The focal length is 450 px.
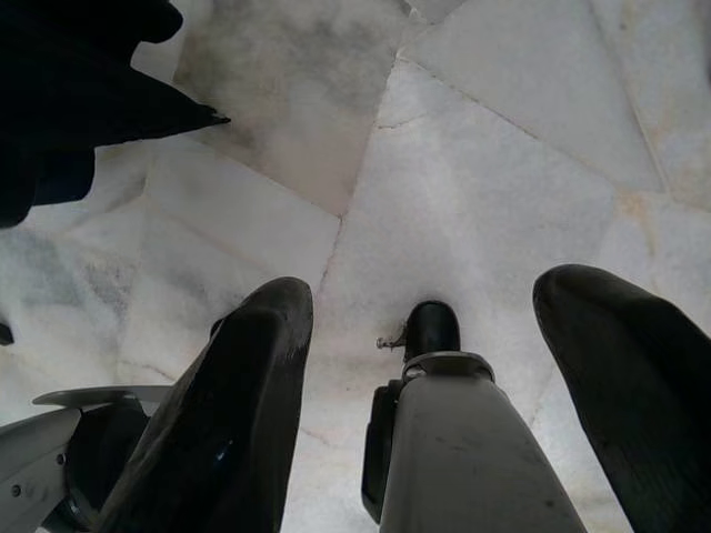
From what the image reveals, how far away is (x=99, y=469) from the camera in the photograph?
29.7cm

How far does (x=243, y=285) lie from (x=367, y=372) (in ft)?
0.703

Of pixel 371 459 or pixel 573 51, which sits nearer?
pixel 371 459

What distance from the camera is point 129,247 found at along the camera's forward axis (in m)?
0.668

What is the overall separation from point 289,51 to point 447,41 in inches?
8.39

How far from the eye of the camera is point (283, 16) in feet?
2.008

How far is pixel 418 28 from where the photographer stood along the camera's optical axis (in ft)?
1.910

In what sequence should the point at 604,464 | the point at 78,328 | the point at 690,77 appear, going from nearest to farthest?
the point at 604,464
the point at 690,77
the point at 78,328

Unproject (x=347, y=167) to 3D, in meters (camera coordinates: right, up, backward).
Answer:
(-0.015, 0.128, -0.610)

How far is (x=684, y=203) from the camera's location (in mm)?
548

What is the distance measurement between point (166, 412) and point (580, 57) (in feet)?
2.105

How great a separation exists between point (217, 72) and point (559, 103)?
1.526 ft

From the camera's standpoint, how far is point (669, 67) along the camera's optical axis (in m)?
0.541

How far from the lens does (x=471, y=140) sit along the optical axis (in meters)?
0.581

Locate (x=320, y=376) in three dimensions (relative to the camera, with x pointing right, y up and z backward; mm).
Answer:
(-53, -164, -634)

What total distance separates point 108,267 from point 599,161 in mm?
707

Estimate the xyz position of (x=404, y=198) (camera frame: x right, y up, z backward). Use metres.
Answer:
(0.063, 0.084, -0.599)

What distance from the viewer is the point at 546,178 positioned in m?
0.571

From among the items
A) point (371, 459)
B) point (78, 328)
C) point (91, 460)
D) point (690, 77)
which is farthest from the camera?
point (78, 328)

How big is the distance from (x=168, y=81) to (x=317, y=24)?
234mm

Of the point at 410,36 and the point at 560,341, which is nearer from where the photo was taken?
the point at 560,341

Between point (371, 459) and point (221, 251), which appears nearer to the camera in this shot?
point (371, 459)

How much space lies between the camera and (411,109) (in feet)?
1.937
